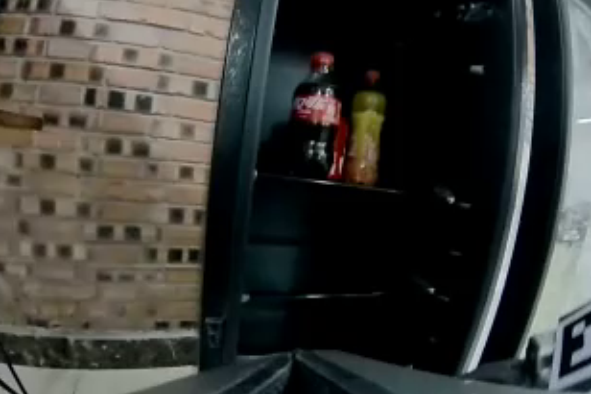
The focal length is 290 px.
Set the gripper width for the cola bottle: how wide is it (inches)? Digits only. 2.4
From the camera, how far is the cola bottle (inches)? Digits only. 13.6
